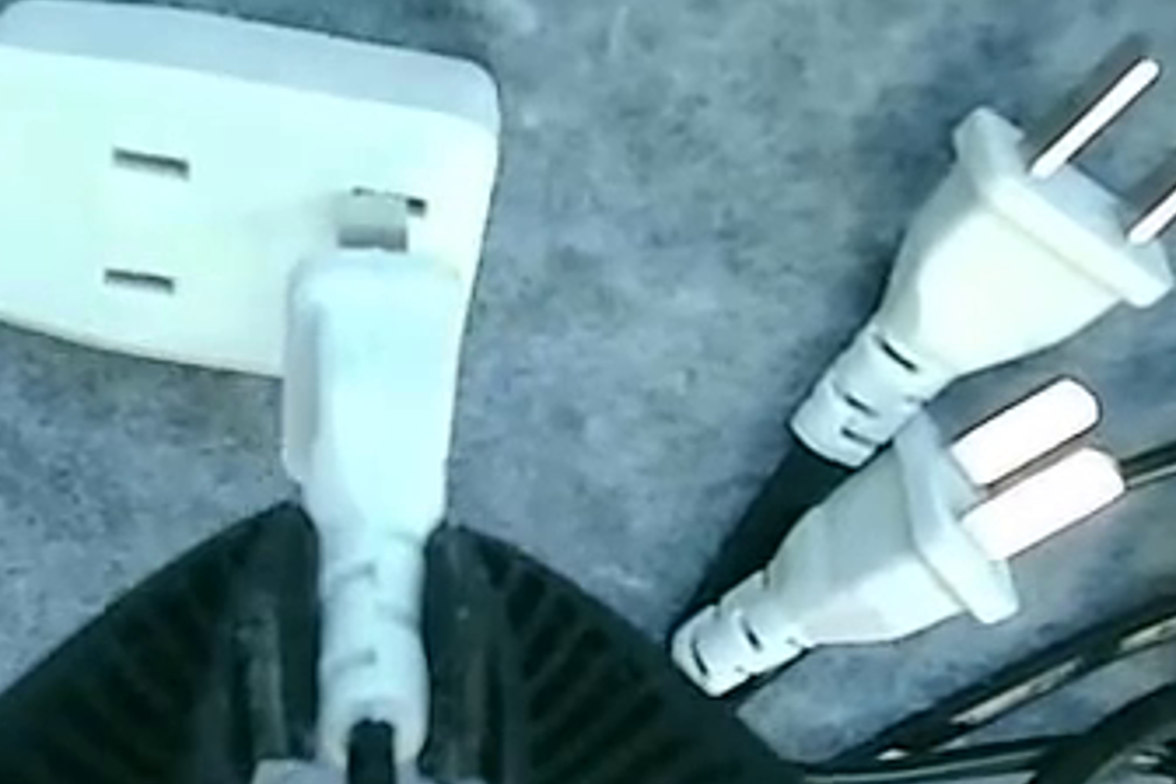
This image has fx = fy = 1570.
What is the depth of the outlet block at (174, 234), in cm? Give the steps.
Physical span: about 3.3 cm
Edges: (152, 359), (215, 14)
Span in the image = sqrt((215 - 152)^2 + (359 - 14)^2) = 351 px
Depth = focal length * physical span / span in the image = 1570 * 3.3 / 351 = 14.8 cm
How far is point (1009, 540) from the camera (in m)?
0.156
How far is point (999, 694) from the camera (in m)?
0.185
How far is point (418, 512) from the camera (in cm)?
12.9
